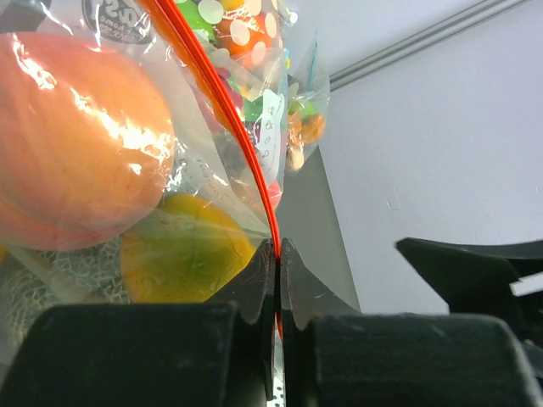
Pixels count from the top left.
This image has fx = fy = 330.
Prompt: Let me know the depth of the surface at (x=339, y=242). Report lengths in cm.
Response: 76.2 centimeters

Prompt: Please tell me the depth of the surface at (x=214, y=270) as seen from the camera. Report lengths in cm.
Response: 13.8 centimeters

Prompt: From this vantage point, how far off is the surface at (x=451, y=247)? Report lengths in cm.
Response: 25.4 centimeters

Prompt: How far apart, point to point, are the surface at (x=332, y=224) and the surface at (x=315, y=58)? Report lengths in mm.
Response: 356 millimeters

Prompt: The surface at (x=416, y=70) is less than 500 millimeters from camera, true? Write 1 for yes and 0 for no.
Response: 0

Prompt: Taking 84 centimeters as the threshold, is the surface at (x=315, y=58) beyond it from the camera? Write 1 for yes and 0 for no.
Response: 0

